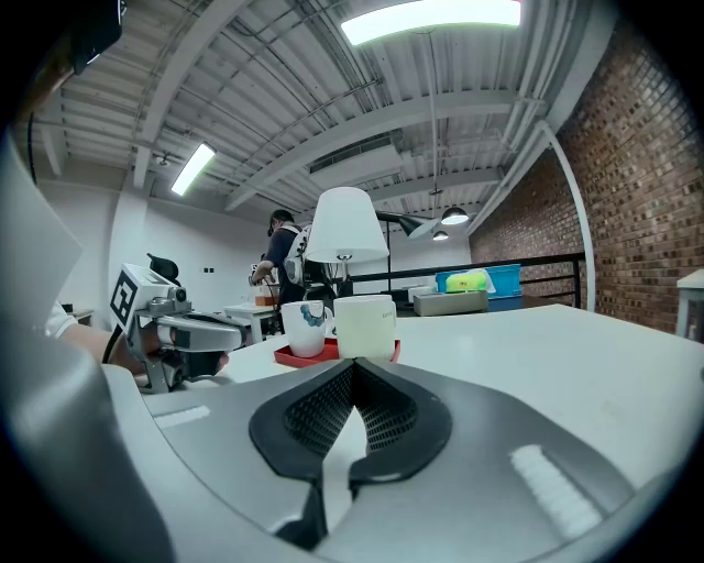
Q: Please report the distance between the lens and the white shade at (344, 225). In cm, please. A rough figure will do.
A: Around 35 centimeters.
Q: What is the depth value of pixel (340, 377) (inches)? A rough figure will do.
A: Around 3 inches.
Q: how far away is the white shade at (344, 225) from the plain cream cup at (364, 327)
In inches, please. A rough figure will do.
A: Around 9 inches.
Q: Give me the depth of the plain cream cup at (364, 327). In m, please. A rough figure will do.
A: Around 0.21 meters.
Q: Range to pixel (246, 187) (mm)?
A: Around 2627 millimeters.
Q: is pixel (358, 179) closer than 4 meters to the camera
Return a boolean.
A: True
